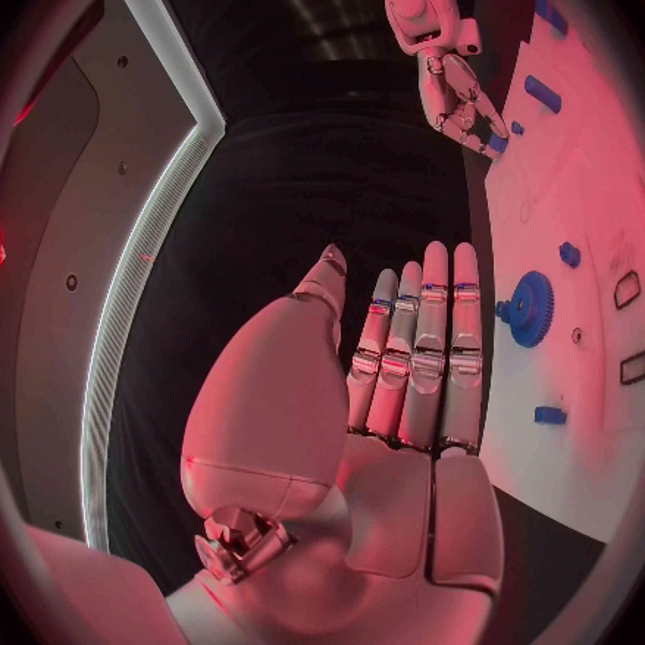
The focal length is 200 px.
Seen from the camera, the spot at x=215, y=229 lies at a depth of 32 in.
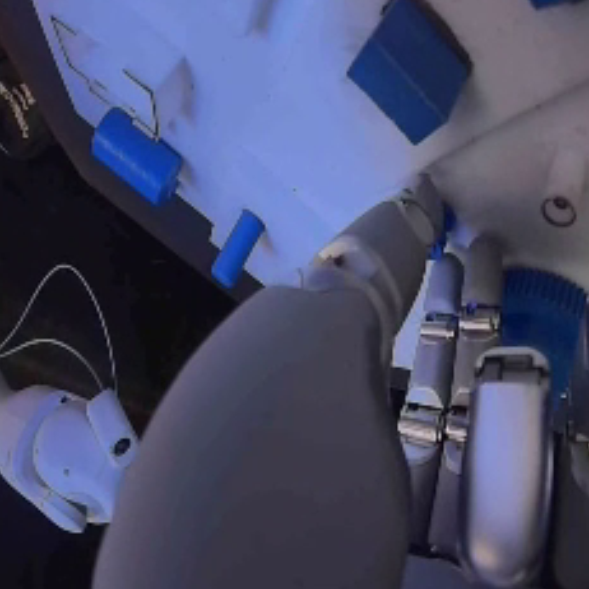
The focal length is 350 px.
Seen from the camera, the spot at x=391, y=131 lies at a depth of 4 in.
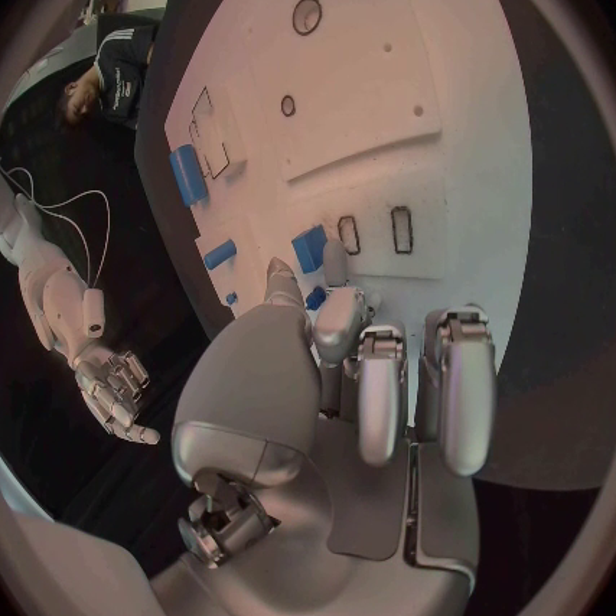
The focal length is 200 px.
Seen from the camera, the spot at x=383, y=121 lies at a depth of 3 in.
